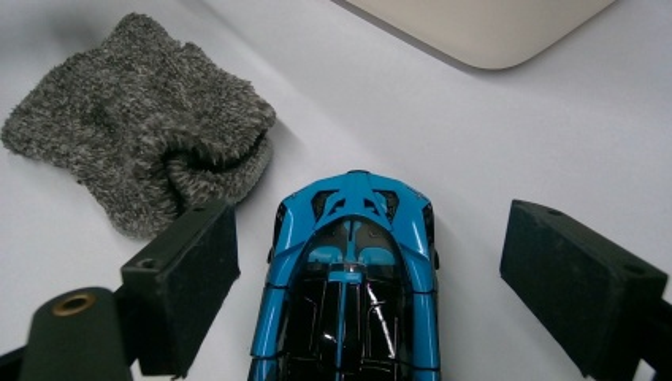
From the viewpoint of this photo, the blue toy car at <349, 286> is 12.1 centimeters away.
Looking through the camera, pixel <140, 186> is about 15.6 centimeters away.
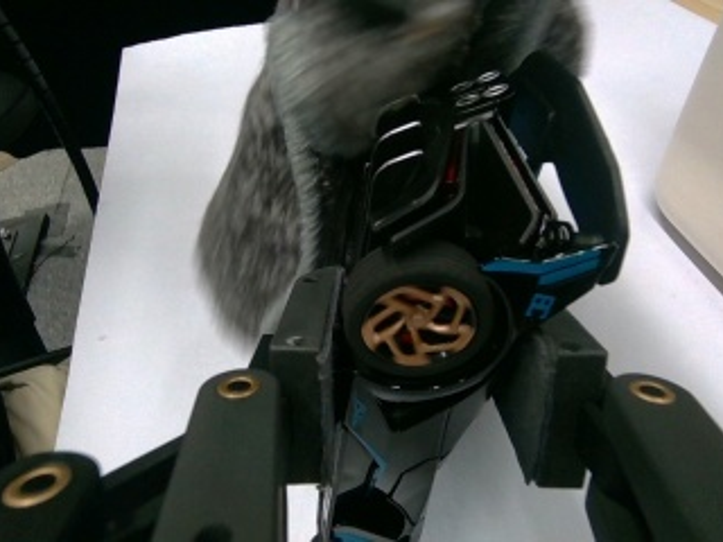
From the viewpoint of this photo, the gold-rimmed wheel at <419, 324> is 7.7 centimeters away.
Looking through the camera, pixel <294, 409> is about 7.4 centimeters away.
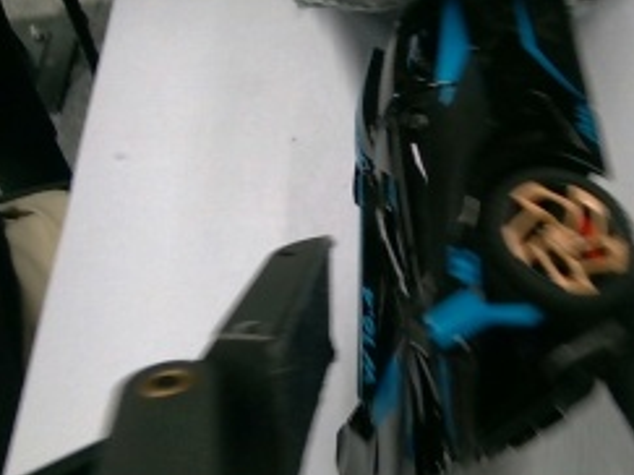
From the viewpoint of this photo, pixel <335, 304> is 14.0 centimeters away.
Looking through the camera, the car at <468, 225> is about 6.5 centimeters away.
